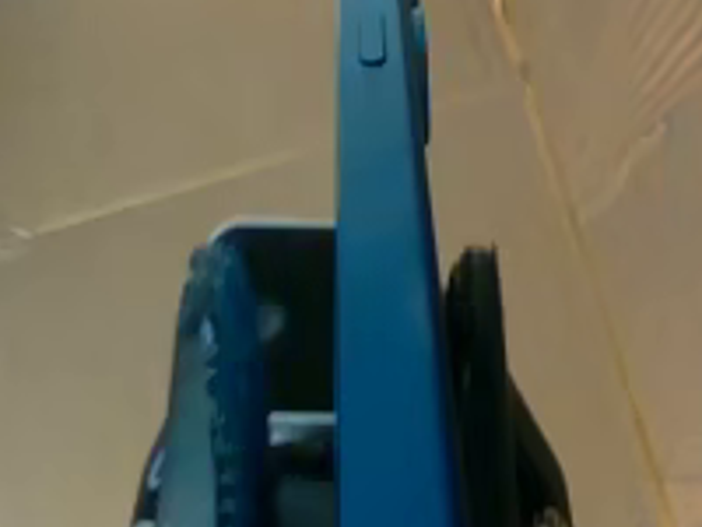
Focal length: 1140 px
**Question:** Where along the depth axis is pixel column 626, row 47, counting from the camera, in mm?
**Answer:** ~611 mm

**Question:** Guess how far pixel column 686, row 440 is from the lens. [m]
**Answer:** ~0.735 m

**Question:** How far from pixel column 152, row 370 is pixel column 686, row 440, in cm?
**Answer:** ~37.6 cm

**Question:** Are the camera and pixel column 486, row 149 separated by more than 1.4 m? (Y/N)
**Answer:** N

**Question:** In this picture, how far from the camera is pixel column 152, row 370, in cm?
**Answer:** ~82.7 cm

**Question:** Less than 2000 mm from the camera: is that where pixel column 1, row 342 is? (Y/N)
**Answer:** Y

